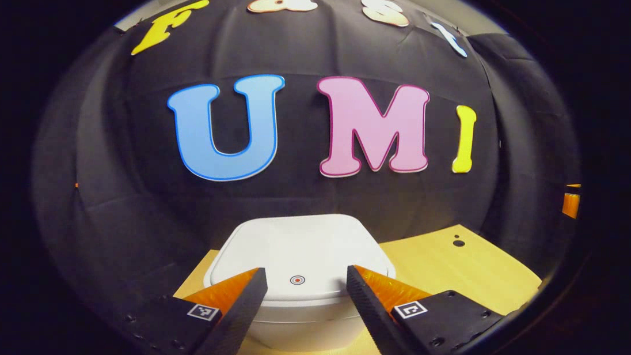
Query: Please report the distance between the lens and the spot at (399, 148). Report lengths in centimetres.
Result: The spot at (399, 148) sits about 49.3 centimetres away.
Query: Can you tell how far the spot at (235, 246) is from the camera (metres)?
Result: It's roughly 0.222 metres from the lens.
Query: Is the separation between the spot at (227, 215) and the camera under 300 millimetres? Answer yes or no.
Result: No
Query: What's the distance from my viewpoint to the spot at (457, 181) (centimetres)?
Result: It's roughly 57.8 centimetres from the lens.
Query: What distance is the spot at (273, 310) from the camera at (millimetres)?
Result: 130 millimetres.
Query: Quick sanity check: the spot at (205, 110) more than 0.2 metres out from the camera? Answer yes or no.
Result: Yes
